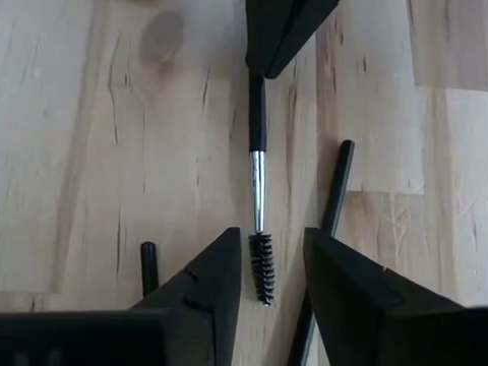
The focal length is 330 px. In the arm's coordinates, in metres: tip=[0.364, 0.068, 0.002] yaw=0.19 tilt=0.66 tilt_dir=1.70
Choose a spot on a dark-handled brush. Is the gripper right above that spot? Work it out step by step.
Dark-handled brush: at (258, 239)
Spot straight below the gripper: (273, 242)
Gap right in the picture ≈ -0.005 m
Gap up in the picture ≈ 0.001 m
Picture right, in the arm's axes = (cos(yaw), sin(yaw)) = (cos(0.19), sin(0.19)) = (0.982, 0.189)
Picture up, in the arm's axes = (-sin(yaw), cos(yaw)) = (-0.189, 0.982)
Move = gap right · picture right + gap up · picture up = -0.005 · (0.982, 0.189) + 0.001 · (-0.189, 0.982) = (-0.005, 0.000) m
Target = tip + move = (0.364, 0.068) + (-0.005, 0.000) = (0.359, 0.068) m
Distance to move = √((-0.005)² + 0.000²) = 0.005 m
Lined up (within 0.02 m)? 0.005 < 0.02, so yes
